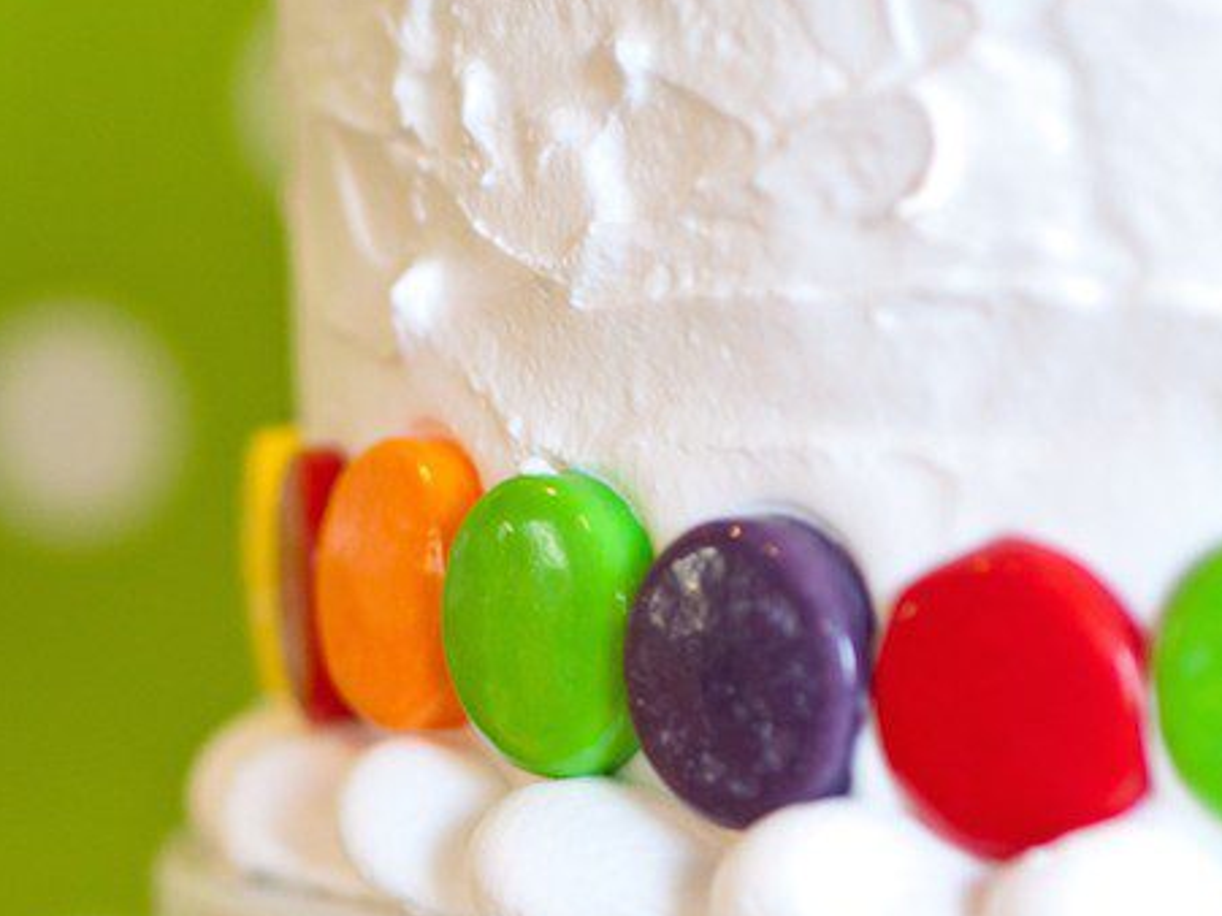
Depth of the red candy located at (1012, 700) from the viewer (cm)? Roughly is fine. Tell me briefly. The red candy located at (1012, 700) appears at a camera distance of 28 cm.
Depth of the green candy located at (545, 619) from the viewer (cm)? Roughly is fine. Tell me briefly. The green candy located at (545, 619) appears at a camera distance of 30 cm.
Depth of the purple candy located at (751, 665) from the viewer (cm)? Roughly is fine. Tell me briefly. The purple candy located at (751, 665) appears at a camera distance of 29 cm.
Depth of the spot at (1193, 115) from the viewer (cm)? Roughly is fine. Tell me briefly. The spot at (1193, 115) appears at a camera distance of 28 cm.
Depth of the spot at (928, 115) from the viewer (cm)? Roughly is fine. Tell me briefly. The spot at (928, 115) appears at a camera distance of 28 cm.
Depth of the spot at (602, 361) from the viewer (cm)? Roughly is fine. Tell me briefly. The spot at (602, 361) appears at a camera distance of 30 cm.
